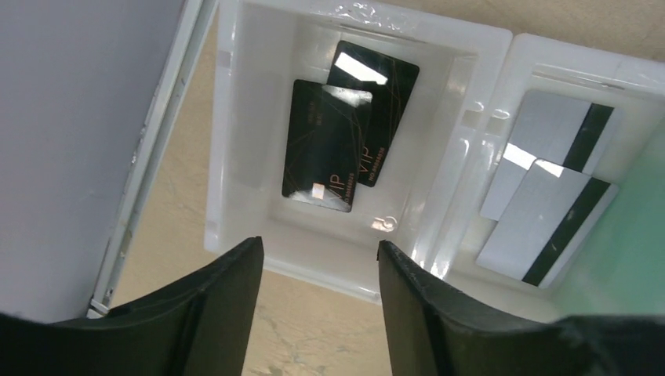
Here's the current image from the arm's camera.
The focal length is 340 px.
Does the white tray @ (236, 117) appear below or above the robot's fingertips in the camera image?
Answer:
Above.
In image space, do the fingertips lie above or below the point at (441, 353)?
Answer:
Above.
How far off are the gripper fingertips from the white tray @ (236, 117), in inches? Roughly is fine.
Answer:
3 inches.
